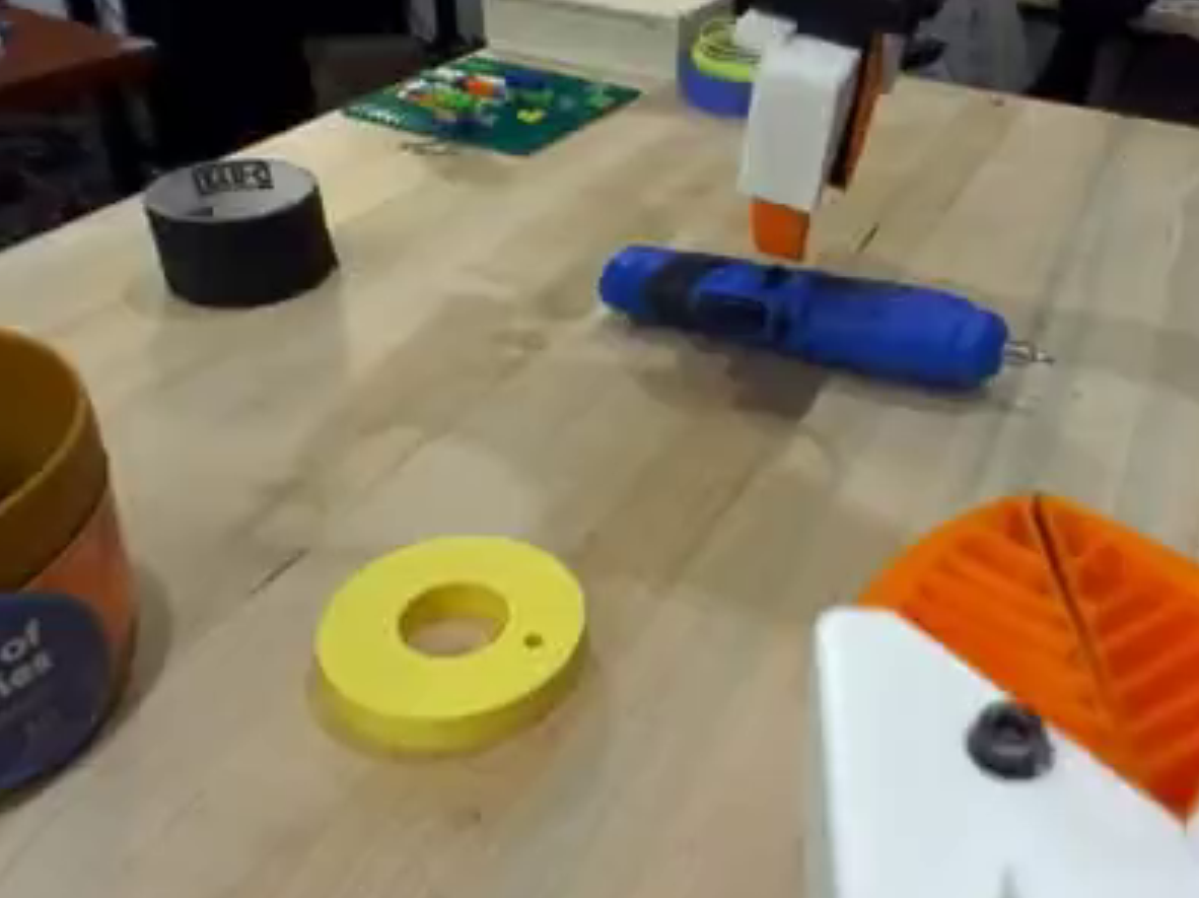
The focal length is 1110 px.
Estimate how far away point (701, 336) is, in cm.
57.4
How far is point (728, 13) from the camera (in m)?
0.932
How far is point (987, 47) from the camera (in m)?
1.588
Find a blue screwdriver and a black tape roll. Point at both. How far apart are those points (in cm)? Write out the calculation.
Blue screwdriver: at (804, 315), depth ≈ 53.2 cm
Black tape roll: at (235, 226), depth ≈ 55.4 cm
Offset across the image ≈ 28.7 cm
Depth offset = 55.4 − 53.2 = 2.2 cm
Distance = √(offset across the image² + depth offset²) = √(28.7² + 2.2²) = 28.8 cm
